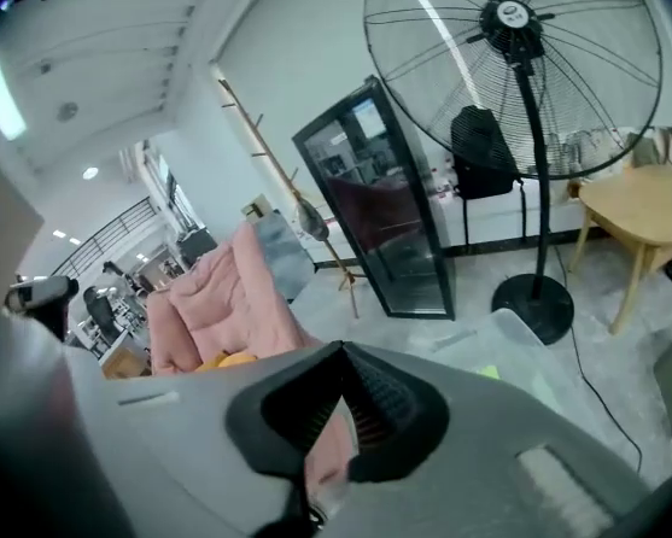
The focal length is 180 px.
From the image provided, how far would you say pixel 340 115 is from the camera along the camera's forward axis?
1.496ft

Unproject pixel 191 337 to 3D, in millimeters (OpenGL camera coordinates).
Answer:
(-586, -285, -614)

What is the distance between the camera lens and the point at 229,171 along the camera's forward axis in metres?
1.660

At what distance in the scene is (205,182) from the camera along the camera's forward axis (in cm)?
203.1

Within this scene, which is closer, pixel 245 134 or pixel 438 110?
pixel 438 110

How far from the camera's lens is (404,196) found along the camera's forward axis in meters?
0.544

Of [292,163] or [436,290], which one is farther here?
[292,163]

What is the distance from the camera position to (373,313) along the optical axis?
3.733 ft

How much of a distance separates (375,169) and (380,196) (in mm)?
94

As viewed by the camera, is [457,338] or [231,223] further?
[231,223]

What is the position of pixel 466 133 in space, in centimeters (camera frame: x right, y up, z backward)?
(69.1, 71.1, -67.9)

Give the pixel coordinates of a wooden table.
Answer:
(646, 212)

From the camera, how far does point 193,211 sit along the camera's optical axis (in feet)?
9.469

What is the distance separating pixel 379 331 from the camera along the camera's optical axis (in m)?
1.014

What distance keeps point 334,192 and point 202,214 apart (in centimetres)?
320.1

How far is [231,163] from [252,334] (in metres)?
1.826

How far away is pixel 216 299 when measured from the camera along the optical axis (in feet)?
1.988

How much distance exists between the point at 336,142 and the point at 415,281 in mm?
645
